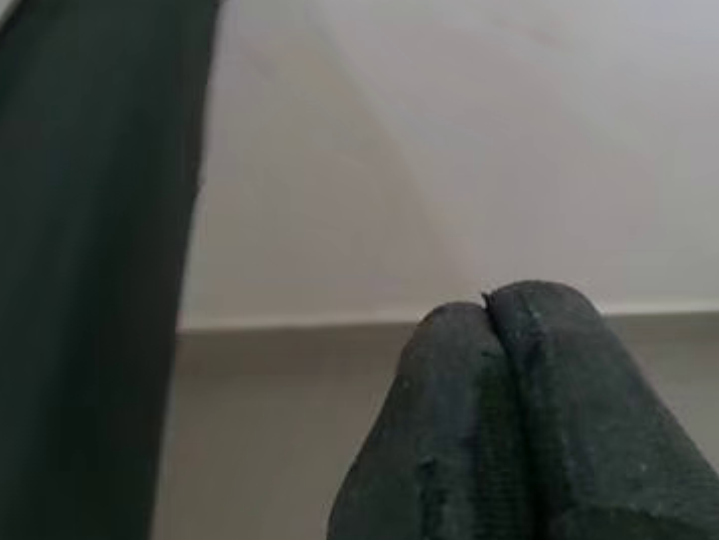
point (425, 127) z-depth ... 0.894 m.
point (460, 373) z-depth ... 0.075 m.
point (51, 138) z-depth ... 0.273 m.
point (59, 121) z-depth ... 0.281 m.
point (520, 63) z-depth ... 0.851 m.
